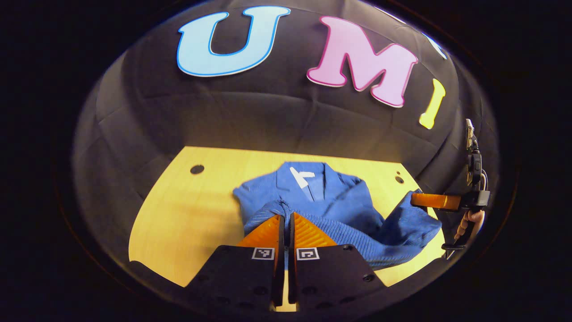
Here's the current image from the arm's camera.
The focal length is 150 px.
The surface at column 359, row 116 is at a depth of 0.41 m.
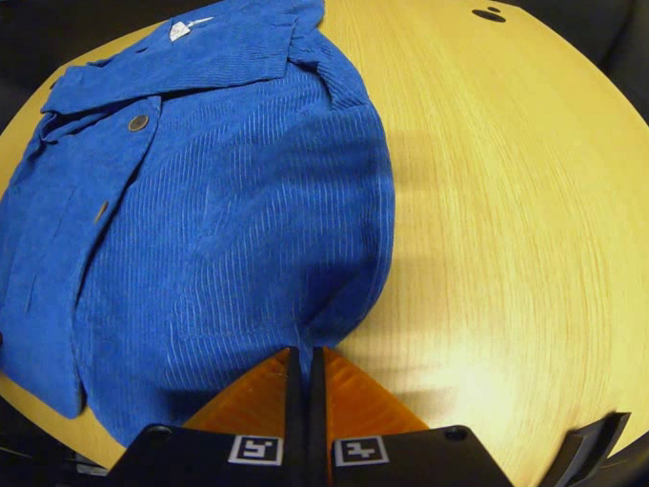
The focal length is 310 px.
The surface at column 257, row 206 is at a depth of 0.16 m.
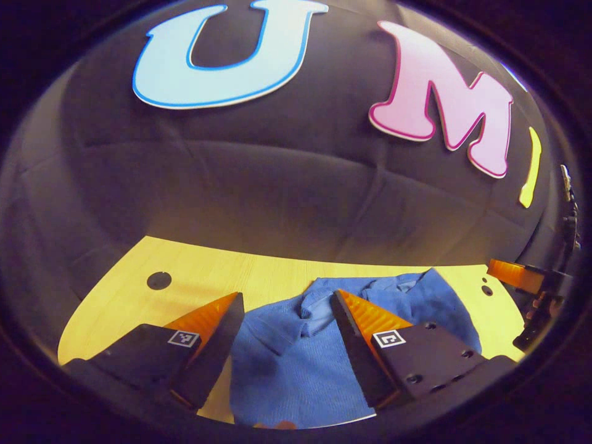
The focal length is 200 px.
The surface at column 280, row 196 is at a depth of 0.33 m.
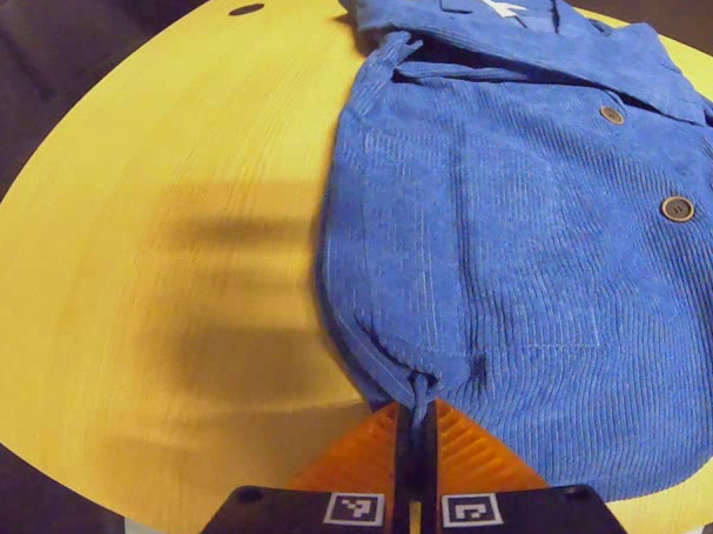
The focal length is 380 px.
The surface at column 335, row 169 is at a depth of 0.20 m.
